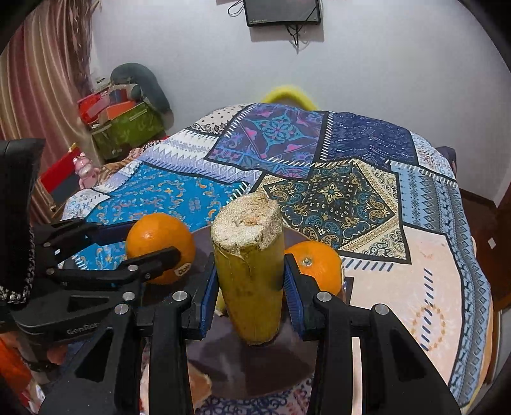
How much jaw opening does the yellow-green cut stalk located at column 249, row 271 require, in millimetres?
33
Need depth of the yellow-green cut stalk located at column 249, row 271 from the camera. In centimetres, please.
8.7
